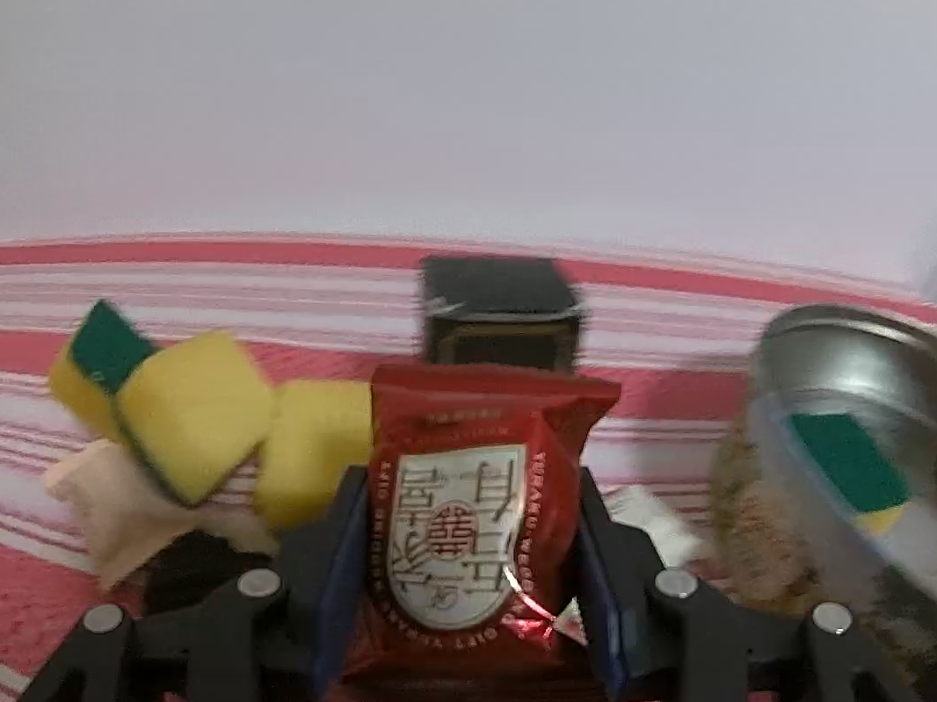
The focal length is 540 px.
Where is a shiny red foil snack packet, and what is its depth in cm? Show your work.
Position in the image: (473, 473)
Opposite edges: (370, 517), (574, 535)
Apparent span = √((574 − 370)² + (535 − 517)²) = 205 px
True span ≈ 3.9 cm
Depth = focal length × true span ÷ apparent span = 540 × 3.9 ÷ 205 = 10.3 cm
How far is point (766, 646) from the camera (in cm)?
6.7
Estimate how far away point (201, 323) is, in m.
0.363
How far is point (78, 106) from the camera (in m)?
0.400
